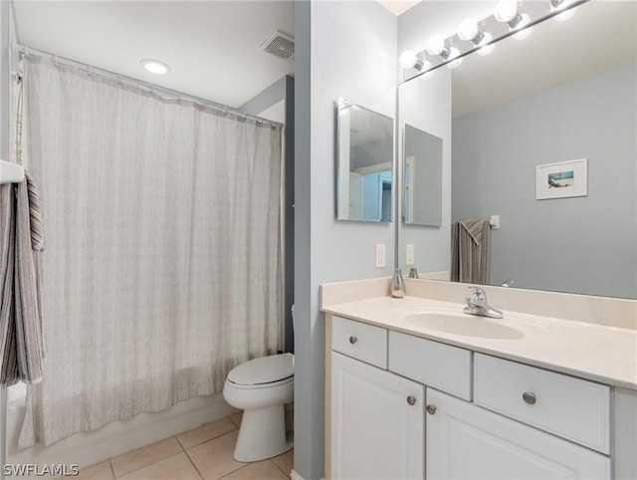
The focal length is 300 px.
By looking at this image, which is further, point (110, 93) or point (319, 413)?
point (110, 93)

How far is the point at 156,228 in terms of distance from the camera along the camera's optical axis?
1846mm

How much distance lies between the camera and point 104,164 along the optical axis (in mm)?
1688

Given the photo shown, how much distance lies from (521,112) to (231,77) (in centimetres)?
193

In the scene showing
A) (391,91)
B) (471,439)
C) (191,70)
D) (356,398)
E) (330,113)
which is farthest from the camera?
(191,70)

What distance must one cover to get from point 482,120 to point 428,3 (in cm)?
75

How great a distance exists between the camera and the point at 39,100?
1497mm

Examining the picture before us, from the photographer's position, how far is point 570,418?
0.72 meters

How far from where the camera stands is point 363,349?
1207 millimetres

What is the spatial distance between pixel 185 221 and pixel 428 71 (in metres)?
1.67

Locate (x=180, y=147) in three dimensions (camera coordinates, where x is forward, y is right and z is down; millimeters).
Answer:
(1954, -884, -590)

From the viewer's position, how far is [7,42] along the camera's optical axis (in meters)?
1.22

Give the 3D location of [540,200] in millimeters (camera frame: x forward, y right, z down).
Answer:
(1262, 921, -163)

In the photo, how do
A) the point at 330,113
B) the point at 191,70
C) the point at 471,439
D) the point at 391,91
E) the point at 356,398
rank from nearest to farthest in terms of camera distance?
the point at 471,439
the point at 356,398
the point at 330,113
the point at 391,91
the point at 191,70

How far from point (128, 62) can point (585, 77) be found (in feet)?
8.31

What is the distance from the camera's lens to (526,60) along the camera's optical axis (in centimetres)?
130

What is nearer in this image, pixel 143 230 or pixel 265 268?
pixel 143 230

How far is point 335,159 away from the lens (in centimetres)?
148

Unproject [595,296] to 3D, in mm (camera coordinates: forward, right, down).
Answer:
(1105, 1005, 204)

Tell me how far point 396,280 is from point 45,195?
1.83 m

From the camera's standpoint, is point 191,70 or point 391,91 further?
point 191,70

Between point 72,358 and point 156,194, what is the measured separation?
0.97m

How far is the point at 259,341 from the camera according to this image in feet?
7.41
